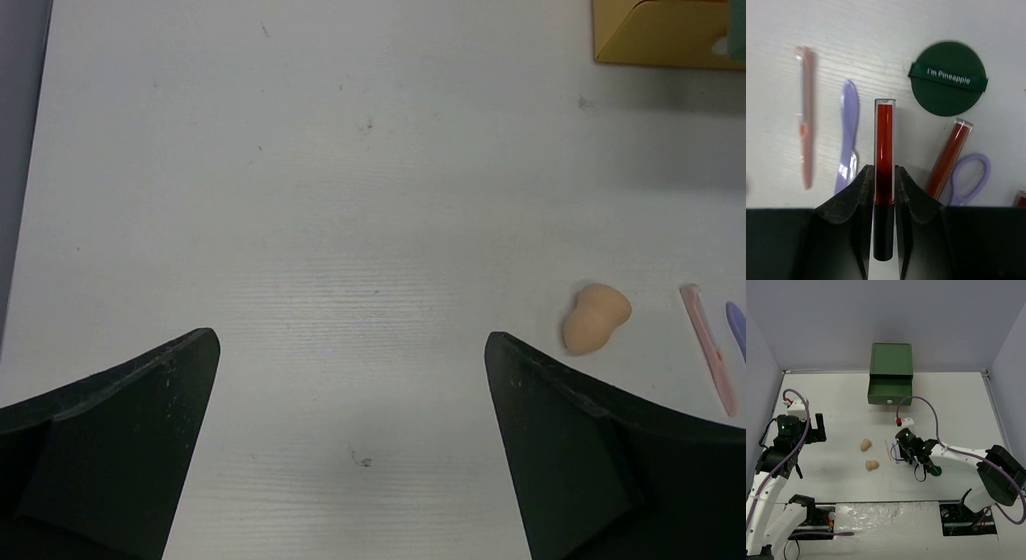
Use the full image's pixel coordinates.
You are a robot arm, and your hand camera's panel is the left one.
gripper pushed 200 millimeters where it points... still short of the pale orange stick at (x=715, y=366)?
nope
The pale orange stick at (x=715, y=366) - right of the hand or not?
yep
